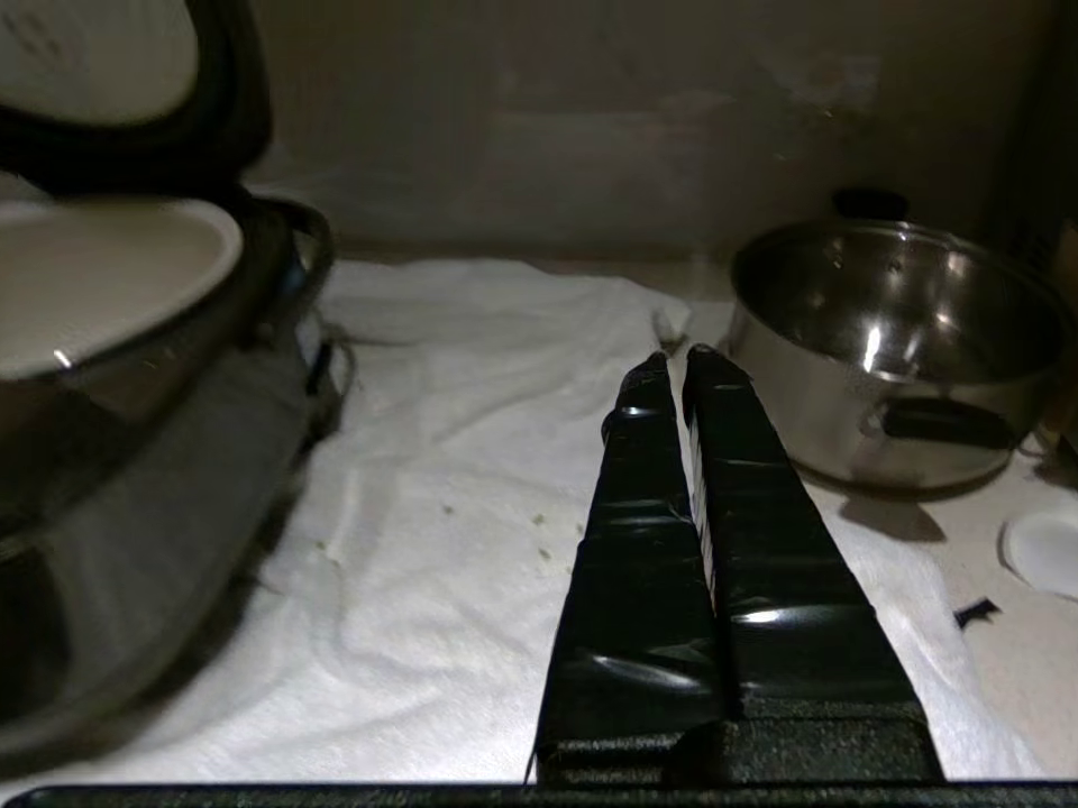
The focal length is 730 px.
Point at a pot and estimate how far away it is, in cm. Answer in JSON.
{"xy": [901, 334], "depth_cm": 63.7}
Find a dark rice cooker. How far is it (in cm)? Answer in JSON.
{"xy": [117, 355], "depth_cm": 34.4}
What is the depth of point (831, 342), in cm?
64.2
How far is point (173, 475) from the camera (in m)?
0.34
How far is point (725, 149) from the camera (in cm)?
70.1
